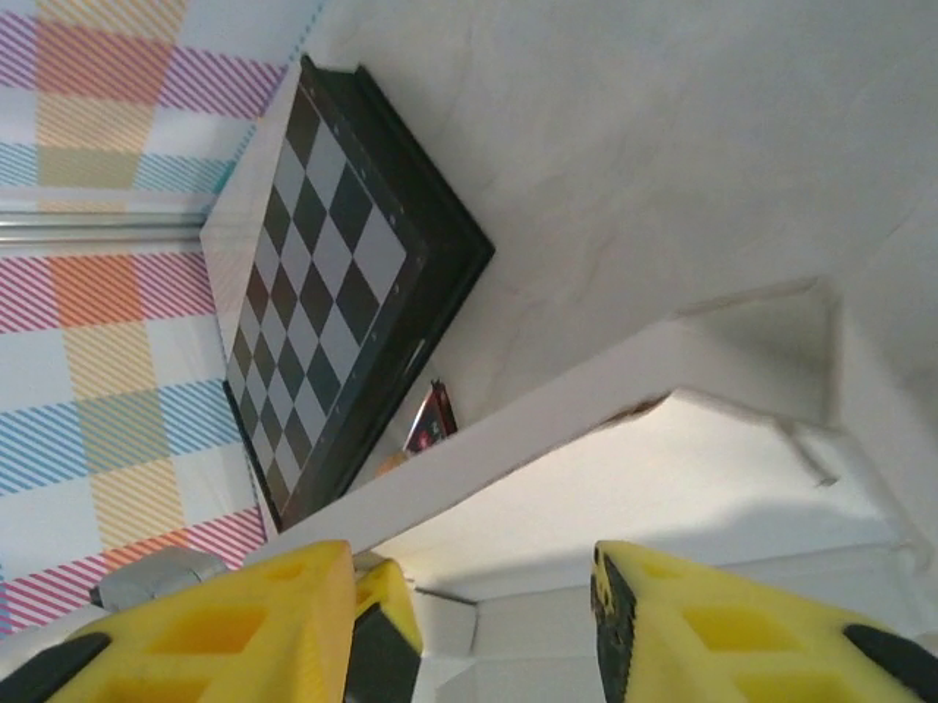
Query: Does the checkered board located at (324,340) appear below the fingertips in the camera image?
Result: No.
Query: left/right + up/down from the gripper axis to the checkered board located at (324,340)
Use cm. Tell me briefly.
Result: It's 9.7 centimetres to the left and 9.3 centimetres down.
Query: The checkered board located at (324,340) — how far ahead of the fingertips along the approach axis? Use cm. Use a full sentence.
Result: Ignoring sideways offset, the checkered board located at (324,340) is ahead of the fingertips along the tool axis by 28.8 centimetres.
